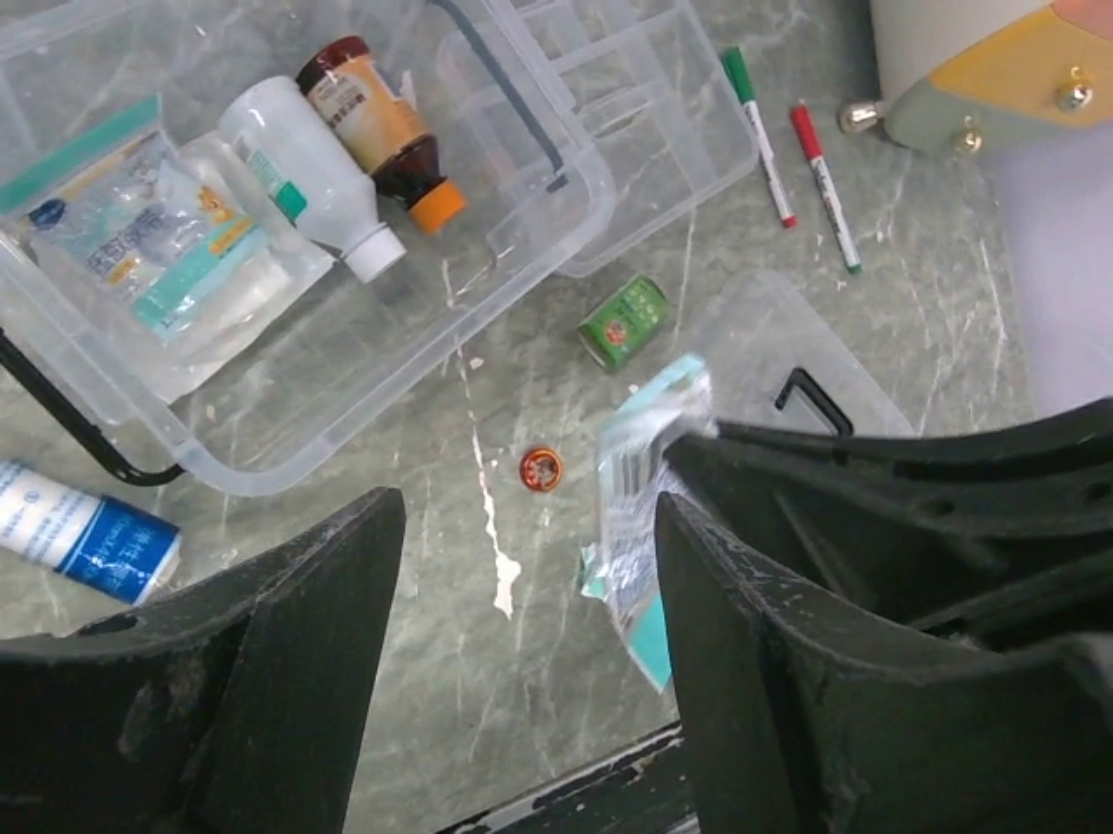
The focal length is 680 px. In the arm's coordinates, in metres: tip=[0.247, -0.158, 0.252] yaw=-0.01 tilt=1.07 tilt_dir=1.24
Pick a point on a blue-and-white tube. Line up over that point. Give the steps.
Blue-and-white tube: pixel (101, 542)
Going straight down, the gripper lands at: (338, 501)
Gap right in the image ≈ -0.103 m
Gap up in the image ≈ -0.017 m
Image right, in the arm's axes = (cos(yaw), sin(yaw)) = (cos(-0.01), sin(-0.01)) = (1.000, -0.010)
Image up, in the arm's axes = (-sin(yaw), cos(yaw)) = (0.010, 1.000)
Move = gap right * image right + gap up * image up = -0.103 * (1.000, -0.010) + (-0.017) * (0.010, 1.000) = (-0.103, -0.016) m
Goal = tip + move = (0.247, -0.158) + (-0.103, -0.016) = (0.144, -0.174) m
Length of the move = sqrt((-0.103)^2 + (-0.016)^2) = 0.104 m
Lined up already (within 0.02 m)? 0.104 >= 0.02, so no
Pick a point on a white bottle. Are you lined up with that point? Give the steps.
White bottle: pixel (275, 131)
Going straight down, the gripper lands at: (338, 501)
Gap right in the image ≈ -0.045 m
Gap up in the image ≈ 0.174 m
Image right, in the arm's axes = (cos(yaw), sin(yaw)) = (cos(-0.01), sin(-0.01)) = (1.000, -0.010)
Image up, in the arm's axes = (-sin(yaw), cos(yaw)) = (0.010, 1.000)
Move = gap right * image right + gap up * image up = -0.045 * (1.000, -0.010) + 0.174 * (0.010, 1.000) = (-0.043, 0.174) m
Goal = tip + move = (0.247, -0.158) + (-0.043, 0.174) = (0.204, 0.016) m
Length of the move = sqrt((-0.043)^2 + 0.174^2) = 0.179 m
Lined up (within 0.02 m)? 0.179 >= 0.02, so no
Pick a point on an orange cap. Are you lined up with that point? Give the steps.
Orange cap: pixel (442, 204)
Going straight down, the gripper lands at: (338, 501)
Gap right in the image ≈ 0.040 m
Gap up in the image ≈ 0.158 m
Image right, in the arm's axes = (cos(yaw), sin(yaw)) = (cos(-0.01), sin(-0.01)) = (1.000, -0.010)
Image up, in the arm's axes = (-sin(yaw), cos(yaw)) = (0.010, 1.000)
Move = gap right * image right + gap up * image up = 0.040 * (1.000, -0.010) + 0.158 * (0.010, 1.000) = (0.042, 0.158) m
Goal = tip + move = (0.247, -0.158) + (0.042, 0.158) = (0.289, 0.000) m
Length of the move = sqrt(0.042^2 + 0.158^2) = 0.163 m
Lined up (within 0.02 m)? 0.163 >= 0.02, so no
